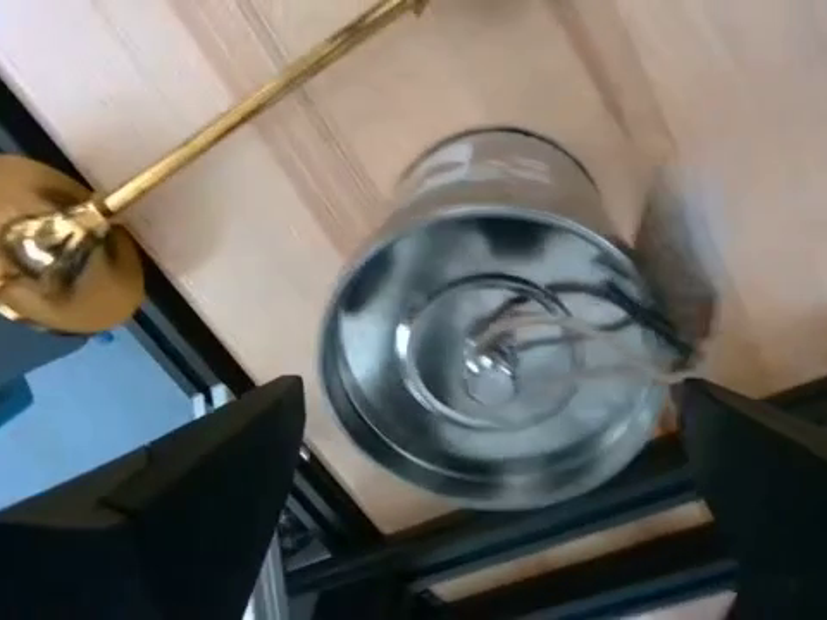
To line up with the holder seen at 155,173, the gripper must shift left.
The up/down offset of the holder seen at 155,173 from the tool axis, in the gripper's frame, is 0.03 m up.
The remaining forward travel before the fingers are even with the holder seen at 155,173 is 0.08 m.
